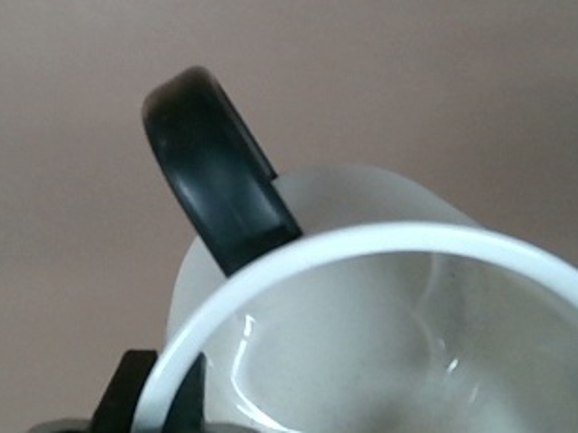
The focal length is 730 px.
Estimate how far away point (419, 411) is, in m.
0.189
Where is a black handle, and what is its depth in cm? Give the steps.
Position in the image: (216, 167)
Edge pixels: (175, 193), (256, 145)
Apparent size = √((256 − 175)² + (193 − 145)²) = 94 px
Physical size ≈ 1.6 cm
Depth = focal length × physical size ÷ apparent size = 730 × 1.6 ÷ 94 = 12.4 cm
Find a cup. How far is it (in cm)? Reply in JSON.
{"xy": [395, 332], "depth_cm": 19.2}
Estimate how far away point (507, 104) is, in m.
0.421
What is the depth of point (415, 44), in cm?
42.4
